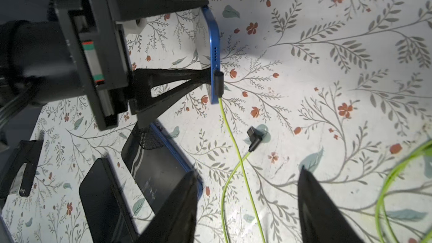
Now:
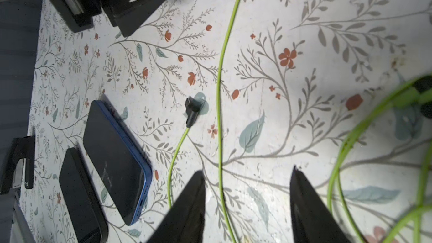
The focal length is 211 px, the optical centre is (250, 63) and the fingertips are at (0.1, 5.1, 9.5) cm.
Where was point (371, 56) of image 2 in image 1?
[408, 119]
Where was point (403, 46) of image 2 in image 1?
[430, 116]
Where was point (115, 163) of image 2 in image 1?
[161, 176]
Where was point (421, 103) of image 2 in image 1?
out of view
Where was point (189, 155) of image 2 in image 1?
[247, 175]
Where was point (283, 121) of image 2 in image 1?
[339, 156]
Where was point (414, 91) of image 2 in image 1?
out of view
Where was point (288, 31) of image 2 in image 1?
[346, 91]
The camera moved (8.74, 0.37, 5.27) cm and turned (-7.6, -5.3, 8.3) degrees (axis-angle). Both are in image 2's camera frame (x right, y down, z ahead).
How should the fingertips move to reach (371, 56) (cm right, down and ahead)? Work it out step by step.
Match in image 1: (408, 119)
Lens distortion: small
With the camera's turn undone = (408, 119) rotated by (7.6, 5.3, -8.3) degrees = (442, 67)
Shift in x = 442 - 371 = 71 px
Pixels from centre = 442 - 250 = 192 px
Depth = (focal length × move right - pixels from centre × move ahead) / shift = (211 × 8.74 - 192 × 5.27) / 71 = (1844.14 - 1011.84) / 71 = 832.3 / 71 = 11.7 cm
Right of the camera = (x - centre x) × depth / focal length = (371 - 250) × 11.7 / 211 = 6.7 cm
Down from the camera = (y - centre y) × depth / focal length = (56 - 63) × 11.7 / 211 = -0.4 cm
Offset = (right, down, depth) - fingertips = (6.7, -0.4, 11.7) - (0.1, 5.1, 9.5) = (6.6, -5.5, 2.2) cm
Between the fingers? no
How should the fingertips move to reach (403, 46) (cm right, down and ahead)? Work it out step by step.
Match in image 1: (430, 116)
Lens distortion: small
With the camera's turn undone = (430, 116) rotated by (7.6, 5.3, -8.3) degrees = (467, 61)
Shift in x = 467 - 403 = 64 px
Pixels from centre = 467 - 250 = 217 px
Depth = (focal length × move right - pixels from centre × move ahead) / shift = (211 × 8.74 - 217 × 5.27) / 64 = (1844.14 - 1143.59) / 64 = 700.55 / 64 = 10.9 cm
Right of the camera = (x - centre x) × depth / focal length = (403 - 250) × 10.9 / 211 = 7.9 cm
Down from the camera = (y - centre y) × depth / focal length = (46 - 63) × 10.9 / 211 = -0.9 cm
Offset = (right, down, depth) - fingertips = (7.9, -0.9, 10.9) - (0.1, 5.1, 9.5) = (7.8, -6.0, 1.4) cm
Between the fingers? no
